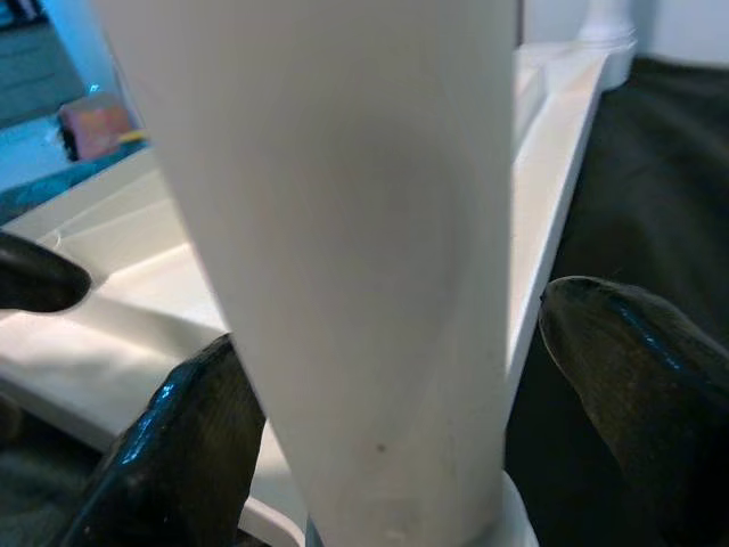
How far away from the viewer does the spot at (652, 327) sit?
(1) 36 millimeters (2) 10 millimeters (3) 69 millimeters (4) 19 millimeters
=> 3
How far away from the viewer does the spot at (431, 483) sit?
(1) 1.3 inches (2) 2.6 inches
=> 2
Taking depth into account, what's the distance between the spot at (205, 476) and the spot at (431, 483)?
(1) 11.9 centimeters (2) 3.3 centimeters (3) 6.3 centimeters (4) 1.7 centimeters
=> 2
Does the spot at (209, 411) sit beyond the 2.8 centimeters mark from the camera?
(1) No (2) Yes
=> 2
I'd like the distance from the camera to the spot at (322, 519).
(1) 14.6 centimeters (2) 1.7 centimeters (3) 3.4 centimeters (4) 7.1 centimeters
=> 4
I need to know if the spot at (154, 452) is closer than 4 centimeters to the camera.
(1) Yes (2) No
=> 2
